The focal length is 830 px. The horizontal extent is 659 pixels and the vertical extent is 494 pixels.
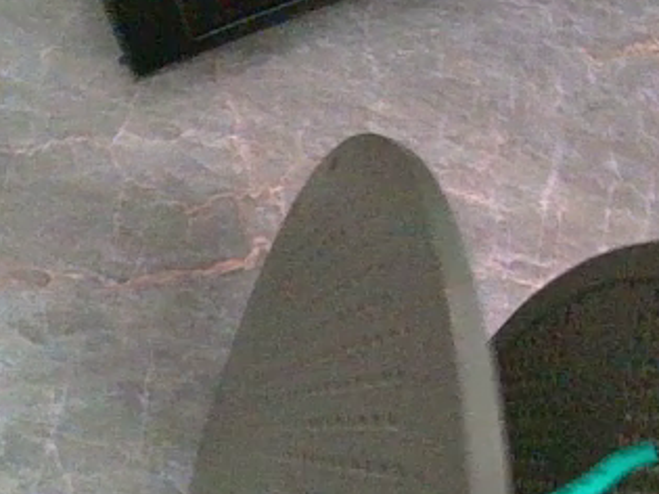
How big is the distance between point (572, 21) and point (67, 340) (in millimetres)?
170

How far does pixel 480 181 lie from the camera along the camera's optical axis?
0.242m

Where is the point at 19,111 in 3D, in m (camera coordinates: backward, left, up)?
(-0.216, 0.077, 0.033)

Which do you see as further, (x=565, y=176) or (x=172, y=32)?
(x=565, y=176)

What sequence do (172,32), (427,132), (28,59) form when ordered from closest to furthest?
1. (172,32)
2. (28,59)
3. (427,132)

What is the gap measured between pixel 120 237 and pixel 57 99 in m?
0.038

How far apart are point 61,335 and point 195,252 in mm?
41

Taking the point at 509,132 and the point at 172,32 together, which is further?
the point at 509,132

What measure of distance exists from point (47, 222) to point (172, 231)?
0.031m

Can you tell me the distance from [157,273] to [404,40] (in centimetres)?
9.4

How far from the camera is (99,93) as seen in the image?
21.9 cm

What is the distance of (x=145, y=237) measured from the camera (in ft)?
0.732

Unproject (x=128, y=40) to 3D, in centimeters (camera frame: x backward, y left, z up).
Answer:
(-18.4, 4.3, 4.4)

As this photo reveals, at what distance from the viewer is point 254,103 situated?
0.228 meters

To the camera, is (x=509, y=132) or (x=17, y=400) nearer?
(x=17, y=400)

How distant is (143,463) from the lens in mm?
225

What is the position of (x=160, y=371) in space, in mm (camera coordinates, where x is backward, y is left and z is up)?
(-225, 45, -34)

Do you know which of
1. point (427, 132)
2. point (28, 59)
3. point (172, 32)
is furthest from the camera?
point (427, 132)

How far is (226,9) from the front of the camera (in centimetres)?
19.2

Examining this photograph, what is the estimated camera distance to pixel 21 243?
217 mm

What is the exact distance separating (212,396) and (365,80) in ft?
0.319

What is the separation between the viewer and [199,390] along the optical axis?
22.7 cm

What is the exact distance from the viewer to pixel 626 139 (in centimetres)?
25.1
